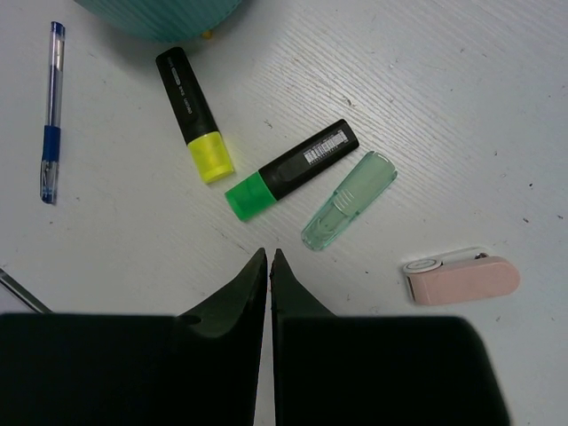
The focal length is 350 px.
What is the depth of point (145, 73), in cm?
28.0
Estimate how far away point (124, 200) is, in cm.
29.2
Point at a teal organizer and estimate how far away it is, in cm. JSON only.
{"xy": [153, 19], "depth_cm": 21.8}
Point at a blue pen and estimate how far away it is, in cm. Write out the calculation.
Pixel: (51, 130)
Opposite edges: (47, 202), (59, 23)
Size in pixels = √((59 − 47)² + (202 − 23)²) = 179 px
Actual size ≈ 15.0 cm
Depth = focal length × actual size / size in pixels = 350 × 15.0 / 179 = 29.3 cm
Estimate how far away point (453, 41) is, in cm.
24.2
